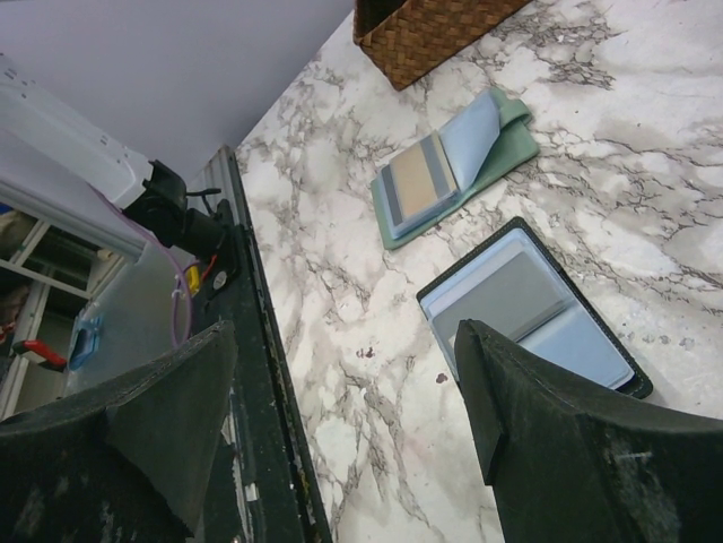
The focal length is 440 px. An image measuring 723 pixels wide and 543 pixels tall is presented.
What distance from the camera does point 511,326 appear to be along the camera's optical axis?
29.6 cm

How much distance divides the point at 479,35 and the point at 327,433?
0.43 meters

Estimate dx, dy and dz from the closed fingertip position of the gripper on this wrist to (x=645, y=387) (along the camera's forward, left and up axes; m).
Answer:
(0.077, -0.150, -0.039)

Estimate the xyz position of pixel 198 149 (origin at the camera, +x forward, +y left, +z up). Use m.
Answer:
(0.870, 0.329, 0.246)

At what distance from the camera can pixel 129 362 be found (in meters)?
0.73

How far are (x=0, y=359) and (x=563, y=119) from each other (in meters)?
2.73

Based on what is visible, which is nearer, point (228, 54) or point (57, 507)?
point (57, 507)

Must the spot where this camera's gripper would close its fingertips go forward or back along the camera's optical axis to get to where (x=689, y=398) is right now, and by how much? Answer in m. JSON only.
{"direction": "forward", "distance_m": 0.077}

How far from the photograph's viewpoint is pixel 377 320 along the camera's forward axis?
39.8 centimetres

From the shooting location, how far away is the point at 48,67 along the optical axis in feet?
2.34

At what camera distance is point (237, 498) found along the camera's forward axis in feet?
1.36

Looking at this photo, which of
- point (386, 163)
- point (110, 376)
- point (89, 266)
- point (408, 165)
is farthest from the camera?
point (89, 266)

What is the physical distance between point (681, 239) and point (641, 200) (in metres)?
0.04

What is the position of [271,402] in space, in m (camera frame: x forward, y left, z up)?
(0.448, 0.095, -0.129)

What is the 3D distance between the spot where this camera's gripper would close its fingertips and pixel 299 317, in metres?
0.33

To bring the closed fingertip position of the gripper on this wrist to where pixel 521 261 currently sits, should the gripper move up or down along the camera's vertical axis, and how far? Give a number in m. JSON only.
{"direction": "up", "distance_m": 0.029}

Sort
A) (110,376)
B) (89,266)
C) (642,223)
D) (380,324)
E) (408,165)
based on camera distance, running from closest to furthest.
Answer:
(642,223) < (380,324) < (408,165) < (110,376) < (89,266)

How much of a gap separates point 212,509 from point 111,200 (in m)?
0.38

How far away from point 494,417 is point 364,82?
578 millimetres

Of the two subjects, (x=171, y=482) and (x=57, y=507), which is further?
(x=171, y=482)

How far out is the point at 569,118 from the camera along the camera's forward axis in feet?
1.15

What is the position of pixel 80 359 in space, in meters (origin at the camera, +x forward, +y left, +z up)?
(0.866, 0.562, -0.166)

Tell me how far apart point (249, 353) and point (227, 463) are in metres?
0.12

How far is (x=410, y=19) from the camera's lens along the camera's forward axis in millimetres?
456

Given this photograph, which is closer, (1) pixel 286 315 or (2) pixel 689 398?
(2) pixel 689 398

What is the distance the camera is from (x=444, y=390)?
32.3 centimetres

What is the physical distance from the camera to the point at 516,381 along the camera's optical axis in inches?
3.83
